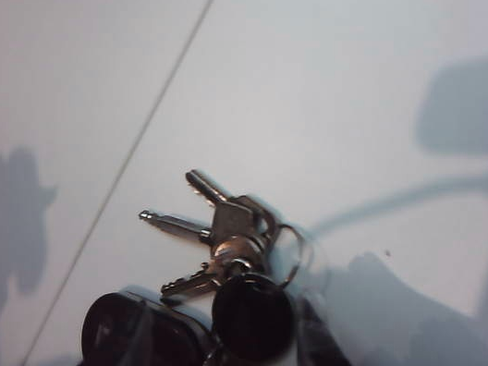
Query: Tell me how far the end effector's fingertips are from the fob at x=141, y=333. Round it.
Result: 2 cm away.
